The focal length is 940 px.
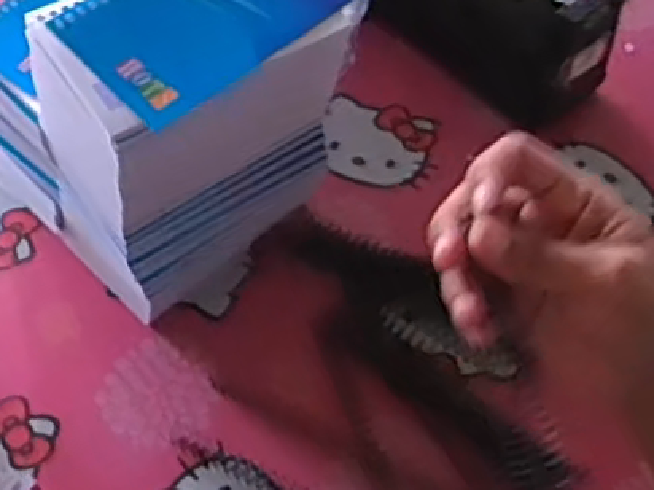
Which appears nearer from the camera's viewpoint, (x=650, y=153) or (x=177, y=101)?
(x=177, y=101)

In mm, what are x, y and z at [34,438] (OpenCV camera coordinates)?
(-158, 104, 494)

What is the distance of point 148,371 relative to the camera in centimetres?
52.4

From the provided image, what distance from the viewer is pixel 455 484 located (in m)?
0.501

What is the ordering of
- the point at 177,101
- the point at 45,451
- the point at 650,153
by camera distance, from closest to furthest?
the point at 177,101, the point at 45,451, the point at 650,153

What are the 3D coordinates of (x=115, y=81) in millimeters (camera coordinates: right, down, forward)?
(-95, -73, 407)

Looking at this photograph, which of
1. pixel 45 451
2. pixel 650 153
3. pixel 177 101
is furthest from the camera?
pixel 650 153

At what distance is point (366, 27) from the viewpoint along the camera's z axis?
672 millimetres

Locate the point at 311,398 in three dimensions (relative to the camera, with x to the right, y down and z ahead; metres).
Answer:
(-0.010, 0.083, 0.518)

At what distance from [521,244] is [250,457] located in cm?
20.6

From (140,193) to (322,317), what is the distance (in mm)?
152

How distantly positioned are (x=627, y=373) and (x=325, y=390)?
179 mm

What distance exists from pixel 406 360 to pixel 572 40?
230 millimetres

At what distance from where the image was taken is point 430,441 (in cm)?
51.0

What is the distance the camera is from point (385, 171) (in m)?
0.619

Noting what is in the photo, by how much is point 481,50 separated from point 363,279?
190mm

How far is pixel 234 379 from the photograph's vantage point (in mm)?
523

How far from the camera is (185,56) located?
42.0 cm

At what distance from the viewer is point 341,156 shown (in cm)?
61.9

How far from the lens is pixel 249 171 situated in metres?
0.505

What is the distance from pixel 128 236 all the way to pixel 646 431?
9.77 inches
